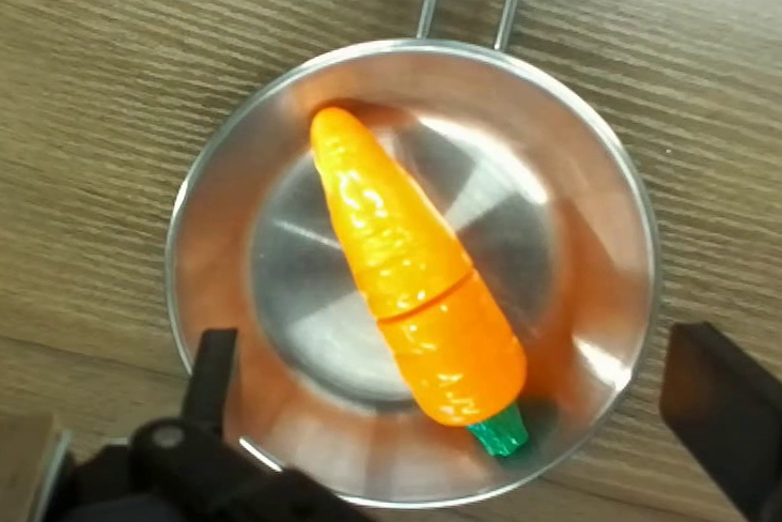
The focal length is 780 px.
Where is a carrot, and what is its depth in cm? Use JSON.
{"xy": [417, 276], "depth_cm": 21.3}
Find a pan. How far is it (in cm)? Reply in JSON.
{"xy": [599, 240], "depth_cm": 22.4}
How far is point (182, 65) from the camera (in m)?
0.24
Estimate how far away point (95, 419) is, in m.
0.27
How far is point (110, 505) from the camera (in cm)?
10.9
